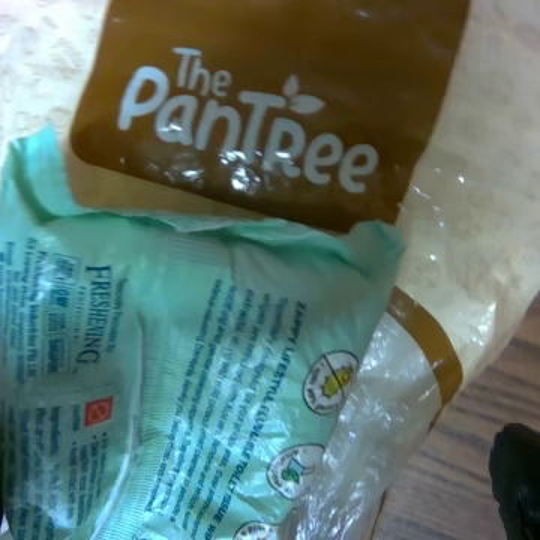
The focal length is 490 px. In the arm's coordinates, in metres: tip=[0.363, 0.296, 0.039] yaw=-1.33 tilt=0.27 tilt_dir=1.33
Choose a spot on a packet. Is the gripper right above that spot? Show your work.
Packet: pixel (506, 128)
Spot straight below the gripper: (298, 345)
Offset right in the image ~ 0.045 m
Offset up in the image ~ 0.059 m
Image right, in the arm's axes = (cos(yaw), sin(yaw)) = (cos(-1.33), sin(-1.33)) = (0.238, -0.971)
Image up, in the arm's axes = (-sin(yaw), cos(yaw)) = (0.971, 0.238)
Move = offset right * image right + offset up * image up = 0.045 * (0.238, -0.971) + 0.059 * (0.971, 0.238) = (0.068, -0.030) m
Target = tip + move = (0.363, 0.296) + (0.068, -0.030) = (0.431, 0.266) m
Distance to move = sqrt(0.068**2 + (-0.030)**2) = 0.074 m
Lined up (within 0.02 m)? 0.074 >= 0.02, so no
